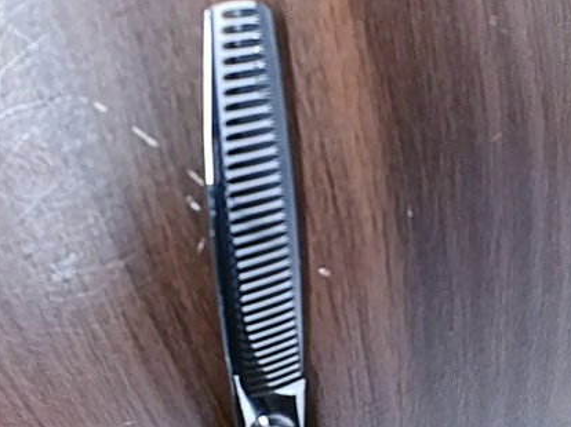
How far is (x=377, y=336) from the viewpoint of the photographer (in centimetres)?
8.3

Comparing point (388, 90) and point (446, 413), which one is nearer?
point (388, 90)

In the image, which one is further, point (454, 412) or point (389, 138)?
point (454, 412)

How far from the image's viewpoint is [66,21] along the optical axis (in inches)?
2.14

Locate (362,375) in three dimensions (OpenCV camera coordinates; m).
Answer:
(0.015, 0.031, 0.086)

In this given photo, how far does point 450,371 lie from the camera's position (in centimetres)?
9.0

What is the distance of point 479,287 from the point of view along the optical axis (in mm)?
82

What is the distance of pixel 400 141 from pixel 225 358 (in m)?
0.05

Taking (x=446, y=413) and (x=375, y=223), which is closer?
(x=375, y=223)

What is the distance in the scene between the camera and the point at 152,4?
5.6cm

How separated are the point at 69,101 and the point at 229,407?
6.2cm

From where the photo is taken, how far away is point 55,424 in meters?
0.08

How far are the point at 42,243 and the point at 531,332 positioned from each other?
9.7cm

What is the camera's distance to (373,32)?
0.06 meters

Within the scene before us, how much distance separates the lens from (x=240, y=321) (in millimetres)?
74

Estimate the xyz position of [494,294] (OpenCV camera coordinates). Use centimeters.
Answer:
(4.0, 1.5, 8.3)

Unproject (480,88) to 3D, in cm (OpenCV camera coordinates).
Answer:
(3.0, -1.9, 6.6)

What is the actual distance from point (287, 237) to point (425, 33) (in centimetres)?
3.7

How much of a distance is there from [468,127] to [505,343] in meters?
0.05

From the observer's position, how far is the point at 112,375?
0.256ft

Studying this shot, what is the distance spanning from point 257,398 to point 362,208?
3.9 centimetres
